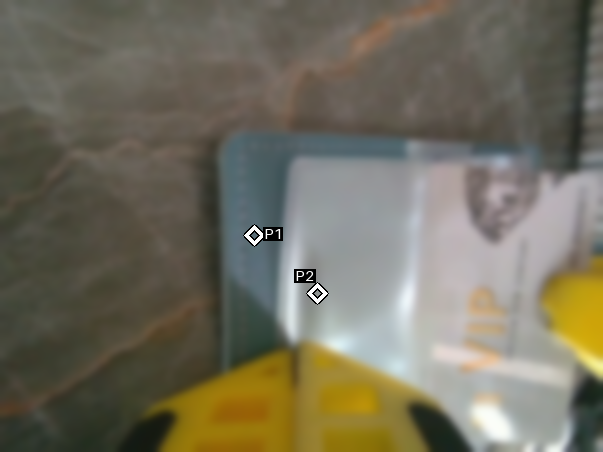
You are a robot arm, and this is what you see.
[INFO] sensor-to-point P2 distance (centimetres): 10
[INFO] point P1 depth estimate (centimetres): 8
